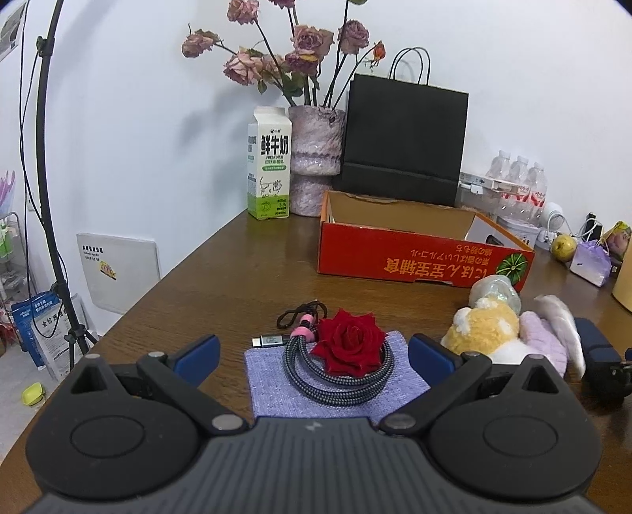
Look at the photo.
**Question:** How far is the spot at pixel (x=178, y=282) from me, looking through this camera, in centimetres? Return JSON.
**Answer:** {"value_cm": 34.0}

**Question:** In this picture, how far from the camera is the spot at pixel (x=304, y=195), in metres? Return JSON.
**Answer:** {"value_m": 0.623}

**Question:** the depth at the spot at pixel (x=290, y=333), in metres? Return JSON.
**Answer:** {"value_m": 0.274}

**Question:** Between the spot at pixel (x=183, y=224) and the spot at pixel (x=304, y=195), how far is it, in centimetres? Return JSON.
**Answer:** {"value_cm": 40.9}

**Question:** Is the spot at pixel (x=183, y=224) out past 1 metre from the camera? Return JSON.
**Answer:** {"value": false}

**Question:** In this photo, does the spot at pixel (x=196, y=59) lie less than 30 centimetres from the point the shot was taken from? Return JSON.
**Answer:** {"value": false}

